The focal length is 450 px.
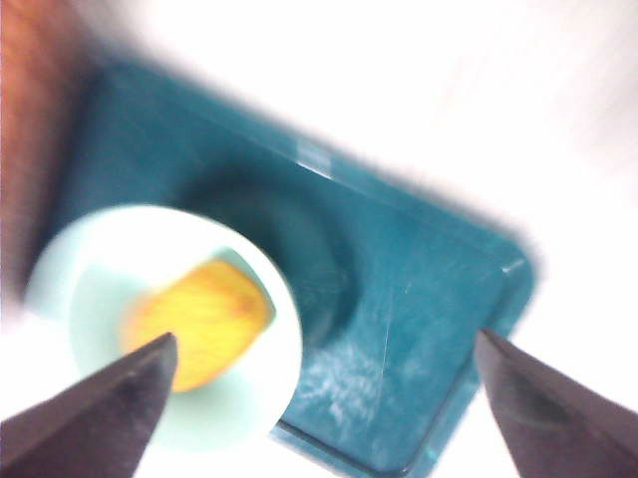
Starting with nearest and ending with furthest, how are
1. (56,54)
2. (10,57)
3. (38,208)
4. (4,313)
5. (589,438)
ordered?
(589,438)
(10,57)
(56,54)
(38,208)
(4,313)

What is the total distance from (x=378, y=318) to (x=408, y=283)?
0.083ft

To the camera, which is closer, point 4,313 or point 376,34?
point 376,34

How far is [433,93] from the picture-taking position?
21.7cm

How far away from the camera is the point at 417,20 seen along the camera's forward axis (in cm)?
21.0

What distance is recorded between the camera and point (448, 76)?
0.703ft

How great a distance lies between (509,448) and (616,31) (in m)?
0.19

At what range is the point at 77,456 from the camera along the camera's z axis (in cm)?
8.2

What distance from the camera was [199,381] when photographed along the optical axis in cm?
21.8

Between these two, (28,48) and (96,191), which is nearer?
(28,48)

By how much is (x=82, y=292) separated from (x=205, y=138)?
0.317ft

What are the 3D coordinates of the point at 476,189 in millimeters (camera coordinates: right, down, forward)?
(74, -24, 223)

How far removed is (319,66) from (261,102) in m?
0.03

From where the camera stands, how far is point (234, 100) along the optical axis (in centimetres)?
23.1

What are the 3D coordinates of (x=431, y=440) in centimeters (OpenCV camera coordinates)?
(5.7, 11.2, 24.9)

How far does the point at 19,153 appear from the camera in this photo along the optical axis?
0.26m

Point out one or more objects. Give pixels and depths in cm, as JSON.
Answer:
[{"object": "plate", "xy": [419, 299], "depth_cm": 23.6}, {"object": "bowl", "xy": [99, 249], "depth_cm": 21.4}, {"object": "yellow-brown fruit", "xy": [199, 324], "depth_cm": 20.7}]

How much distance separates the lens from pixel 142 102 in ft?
0.77
